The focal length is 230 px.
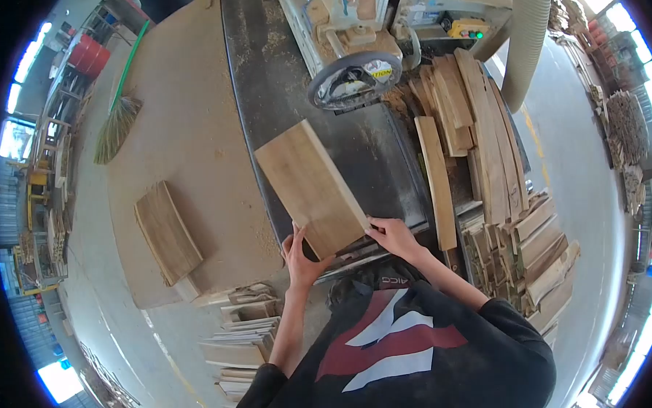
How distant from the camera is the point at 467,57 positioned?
441 mm

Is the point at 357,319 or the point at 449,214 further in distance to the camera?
the point at 449,214

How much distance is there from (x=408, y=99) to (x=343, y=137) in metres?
0.224

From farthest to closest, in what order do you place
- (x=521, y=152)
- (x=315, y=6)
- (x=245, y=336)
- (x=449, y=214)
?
(x=245, y=336)
(x=521, y=152)
(x=449, y=214)
(x=315, y=6)

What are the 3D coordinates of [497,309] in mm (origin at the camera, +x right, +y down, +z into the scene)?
(307, 194, 283)

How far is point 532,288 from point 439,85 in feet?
2.966

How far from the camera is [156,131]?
0.648 m

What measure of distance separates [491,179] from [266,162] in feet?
1.917

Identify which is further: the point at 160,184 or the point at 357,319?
the point at 160,184

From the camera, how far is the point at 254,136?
24.06 inches

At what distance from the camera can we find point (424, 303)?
0.346 m

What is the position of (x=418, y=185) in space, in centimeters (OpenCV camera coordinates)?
(24.2, -4.9, 55.0)

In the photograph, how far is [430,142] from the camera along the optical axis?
1.655 feet

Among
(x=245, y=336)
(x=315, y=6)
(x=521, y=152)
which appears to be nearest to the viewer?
(x=315, y=6)

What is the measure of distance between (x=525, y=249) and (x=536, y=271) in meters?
0.133

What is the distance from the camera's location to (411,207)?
22.89 inches

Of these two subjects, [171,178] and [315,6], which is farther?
[171,178]

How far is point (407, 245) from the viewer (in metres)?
0.475

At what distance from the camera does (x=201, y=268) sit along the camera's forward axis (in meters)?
0.616

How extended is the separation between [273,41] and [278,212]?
578mm

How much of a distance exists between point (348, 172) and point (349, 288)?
0.978 feet

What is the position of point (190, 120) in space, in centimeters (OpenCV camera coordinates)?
(-47.9, -28.9, 64.6)

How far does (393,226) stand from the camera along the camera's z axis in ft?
1.673
